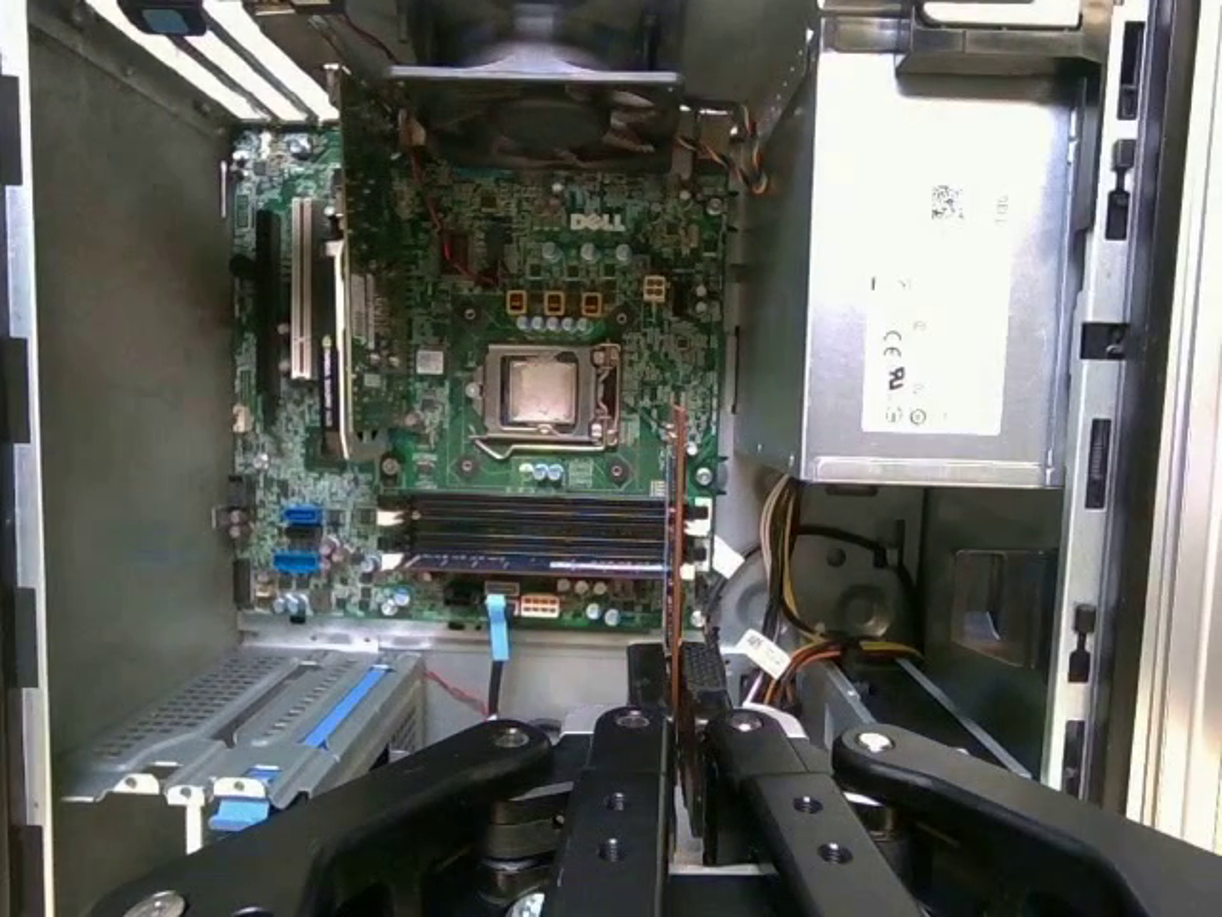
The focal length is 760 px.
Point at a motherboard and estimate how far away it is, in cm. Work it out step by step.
Pixel: (478, 354)
Endpoints: (235, 348), (721, 369)
Span in pixels = √((721 − 235)² + (369 − 348)²) = 486 px
Real span ≈ 24.4 cm
Distance from the camera = focal length × real span ÷ span in pixels = 760 × 24.4 ÷ 486 = 38.2 cm
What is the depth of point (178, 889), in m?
0.078
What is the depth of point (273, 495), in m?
0.383
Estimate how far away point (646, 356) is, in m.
0.373
